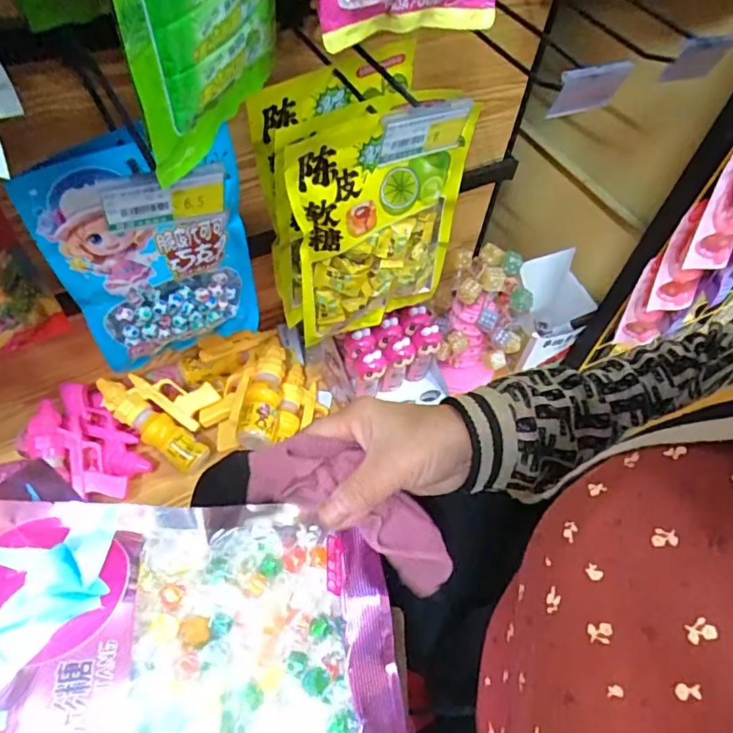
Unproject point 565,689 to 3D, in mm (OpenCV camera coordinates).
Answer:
(70, 113, 190)

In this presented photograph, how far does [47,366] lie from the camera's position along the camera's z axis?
2.508 ft

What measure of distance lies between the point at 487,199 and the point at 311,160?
1.732 feet

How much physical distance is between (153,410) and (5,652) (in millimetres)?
591

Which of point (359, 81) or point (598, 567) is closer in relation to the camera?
point (598, 567)

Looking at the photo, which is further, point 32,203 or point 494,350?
point 494,350

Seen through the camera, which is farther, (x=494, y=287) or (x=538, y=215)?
(x=538, y=215)

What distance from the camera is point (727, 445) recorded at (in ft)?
0.650

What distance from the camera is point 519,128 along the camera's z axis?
901 millimetres

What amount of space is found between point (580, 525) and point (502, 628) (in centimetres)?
7.6

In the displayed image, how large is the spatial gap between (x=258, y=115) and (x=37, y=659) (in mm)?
445

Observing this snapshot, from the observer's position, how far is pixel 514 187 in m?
0.931

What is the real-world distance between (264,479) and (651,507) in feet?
0.734

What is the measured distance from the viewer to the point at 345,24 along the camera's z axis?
40.0cm

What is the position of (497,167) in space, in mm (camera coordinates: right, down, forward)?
(214, -324, 876)

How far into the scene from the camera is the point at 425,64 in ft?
2.254

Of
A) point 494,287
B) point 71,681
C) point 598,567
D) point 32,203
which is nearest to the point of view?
point 598,567

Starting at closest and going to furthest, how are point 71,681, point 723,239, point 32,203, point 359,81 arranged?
point 71,681 → point 32,203 → point 359,81 → point 723,239

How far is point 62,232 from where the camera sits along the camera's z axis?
16.73 inches

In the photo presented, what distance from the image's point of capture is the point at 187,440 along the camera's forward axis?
0.794 m

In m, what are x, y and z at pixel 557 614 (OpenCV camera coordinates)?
(0.073, 0.094, 0.205)

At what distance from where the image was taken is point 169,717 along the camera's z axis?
0.258 metres

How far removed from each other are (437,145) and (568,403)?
243mm
